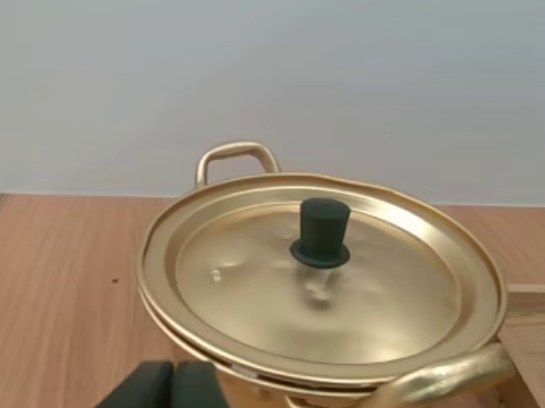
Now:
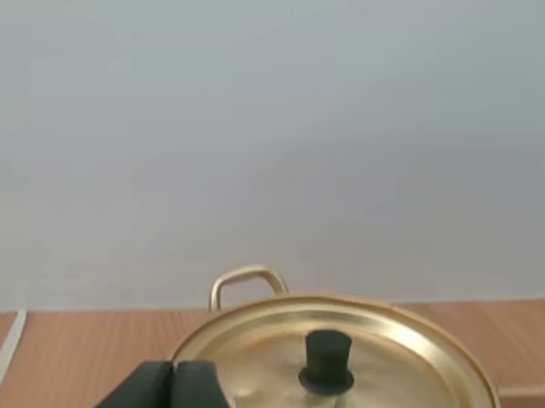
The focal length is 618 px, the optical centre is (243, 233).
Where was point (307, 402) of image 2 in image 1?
[298, 274]
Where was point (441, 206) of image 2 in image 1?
[446, 99]
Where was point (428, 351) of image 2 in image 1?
[429, 234]
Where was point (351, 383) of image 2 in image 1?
[347, 258]
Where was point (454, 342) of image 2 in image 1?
[457, 226]
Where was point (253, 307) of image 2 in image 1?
[242, 183]
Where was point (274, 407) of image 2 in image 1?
[262, 277]
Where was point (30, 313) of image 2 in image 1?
[3, 196]
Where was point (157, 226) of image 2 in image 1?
[141, 105]
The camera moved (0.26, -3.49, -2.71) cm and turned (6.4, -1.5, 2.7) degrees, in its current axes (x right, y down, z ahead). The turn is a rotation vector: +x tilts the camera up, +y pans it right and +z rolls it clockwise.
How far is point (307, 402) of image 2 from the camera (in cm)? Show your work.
Same point in image 1: (298, 274)
Lens distortion: small
Corrected for the turn = (298, 274) rotated by (-6.4, 1.5, -2.7) degrees = (319, 341)
Disparity in y = 341 - 402 = -61 px
Pixels from centre = 341 - 233 = 108 px
Depth = (focal length * move down - pixels from centre * move ahead) / disparity = (618 * (-3.49) - 108 * (-2.71)) / (-61) = (-2156.82 - (-292.68)) / (-61) = -1864.14 / (-61) = 30.6 cm
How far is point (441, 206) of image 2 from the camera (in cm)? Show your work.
Same point in image 1: (446, 99)
Lens distortion: small
Corrected for the turn = (446, 99) rotated by (-6.4, 1.5, -2.7) degrees = (455, 159)
Disparity in y = 159 - 206 = -47 px
Pixels from centre = 159 - 233 = -74 px
Depth = (focal length * move down - pixels from centre * move ahead) / disparity = (618 * (-3.49) - (-74) * (-2.71)) / (-47) = (-2156.82 - 200.54) / (-47) = -2357.36 / (-47) = 50.2 cm
